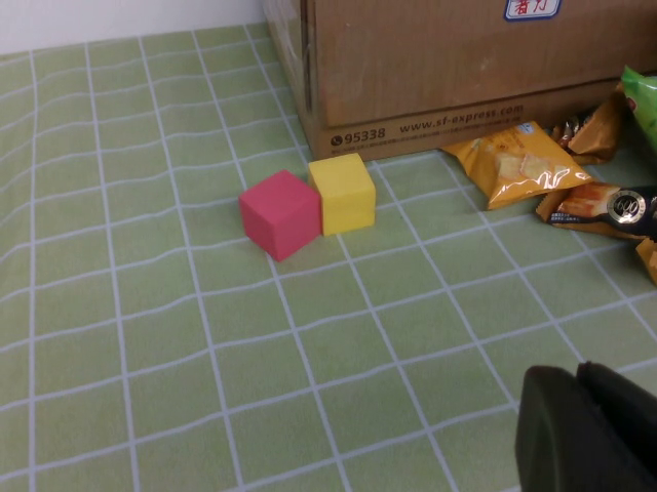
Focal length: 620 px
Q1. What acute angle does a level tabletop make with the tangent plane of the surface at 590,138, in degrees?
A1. 52 deg.

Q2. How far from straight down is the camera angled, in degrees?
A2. 43 deg.

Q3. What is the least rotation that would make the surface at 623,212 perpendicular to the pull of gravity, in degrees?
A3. 23 deg.

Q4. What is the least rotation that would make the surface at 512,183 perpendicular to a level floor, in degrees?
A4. 60 deg.

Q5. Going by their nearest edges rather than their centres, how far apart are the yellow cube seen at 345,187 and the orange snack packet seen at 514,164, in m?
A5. 0.08 meters.

